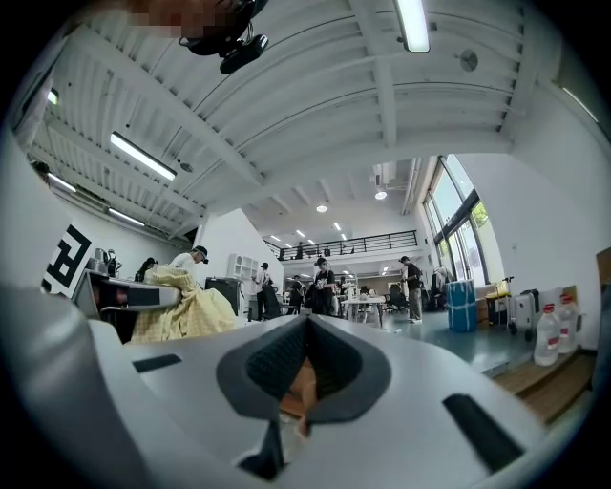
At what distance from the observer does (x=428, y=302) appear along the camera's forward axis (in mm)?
4558

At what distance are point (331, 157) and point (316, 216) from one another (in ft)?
18.347

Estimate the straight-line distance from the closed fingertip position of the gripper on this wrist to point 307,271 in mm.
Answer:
6888

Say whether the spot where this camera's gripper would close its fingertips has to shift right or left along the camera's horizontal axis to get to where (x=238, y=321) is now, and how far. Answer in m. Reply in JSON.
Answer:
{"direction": "left", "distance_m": 0.884}

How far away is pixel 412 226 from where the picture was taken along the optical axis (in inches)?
231.19

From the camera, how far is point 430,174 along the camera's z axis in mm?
3899

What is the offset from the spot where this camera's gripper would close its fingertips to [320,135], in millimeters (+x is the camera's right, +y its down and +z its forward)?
(142, -1385, 1412)

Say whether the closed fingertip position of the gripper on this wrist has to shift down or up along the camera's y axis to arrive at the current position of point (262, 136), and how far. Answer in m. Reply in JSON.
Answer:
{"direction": "up", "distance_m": 1.396}

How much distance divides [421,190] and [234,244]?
716.7cm

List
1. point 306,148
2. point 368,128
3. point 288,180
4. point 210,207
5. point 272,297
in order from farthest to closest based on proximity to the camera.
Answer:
point 210,207 → point 272,297 → point 288,180 → point 306,148 → point 368,128

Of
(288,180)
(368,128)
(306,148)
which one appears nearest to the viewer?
(368,128)

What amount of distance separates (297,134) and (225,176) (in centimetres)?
140.5

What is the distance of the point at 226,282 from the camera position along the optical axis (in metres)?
2.454

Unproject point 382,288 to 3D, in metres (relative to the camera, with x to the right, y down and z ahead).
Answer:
(3.515, 2.175, 6.335)

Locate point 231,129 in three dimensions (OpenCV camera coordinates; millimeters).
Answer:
(-956, -1407, 1366)

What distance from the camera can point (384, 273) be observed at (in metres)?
6.506

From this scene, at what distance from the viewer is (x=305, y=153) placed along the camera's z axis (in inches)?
70.19

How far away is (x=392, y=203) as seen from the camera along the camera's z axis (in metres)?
6.391

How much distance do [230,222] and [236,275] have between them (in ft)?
5.276

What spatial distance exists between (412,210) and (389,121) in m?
6.465

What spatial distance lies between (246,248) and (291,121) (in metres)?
4.056

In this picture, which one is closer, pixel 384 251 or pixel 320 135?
pixel 320 135

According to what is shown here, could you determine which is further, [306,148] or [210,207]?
[210,207]

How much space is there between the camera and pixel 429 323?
8.676 ft

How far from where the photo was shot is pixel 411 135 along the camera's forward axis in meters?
1.300

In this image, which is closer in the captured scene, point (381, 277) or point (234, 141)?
point (234, 141)

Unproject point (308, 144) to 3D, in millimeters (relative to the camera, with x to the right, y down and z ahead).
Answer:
(-6, -1288, 1656)
